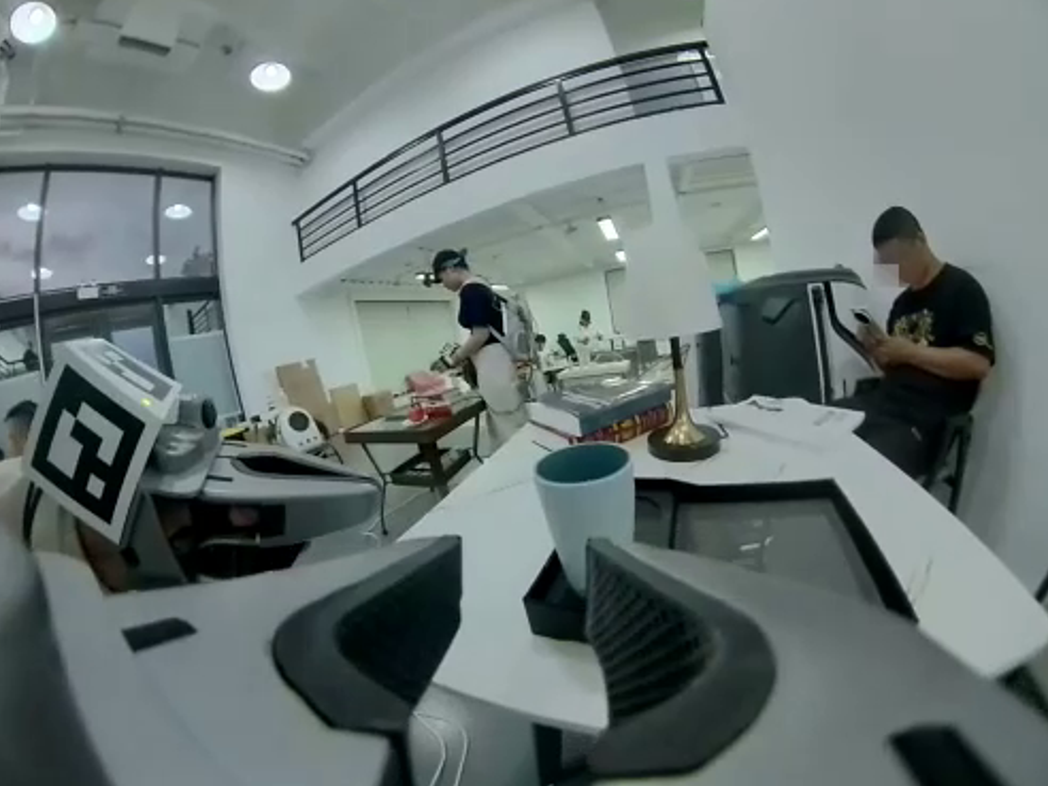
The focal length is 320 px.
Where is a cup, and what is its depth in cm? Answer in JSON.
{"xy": [599, 467], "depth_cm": 27.3}
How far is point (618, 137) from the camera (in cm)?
239.7
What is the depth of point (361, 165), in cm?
374.4
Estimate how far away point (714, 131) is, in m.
2.031
